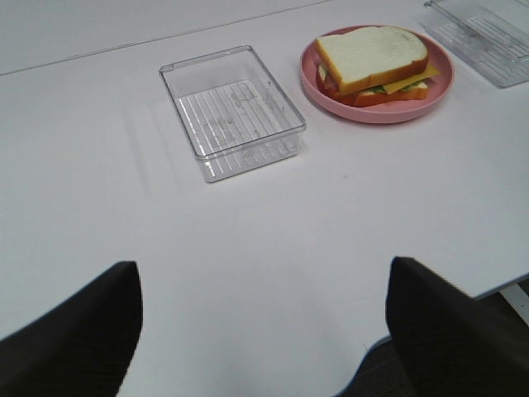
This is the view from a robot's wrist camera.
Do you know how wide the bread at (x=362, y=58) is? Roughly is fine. 137 mm
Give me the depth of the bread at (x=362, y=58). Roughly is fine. 539 mm
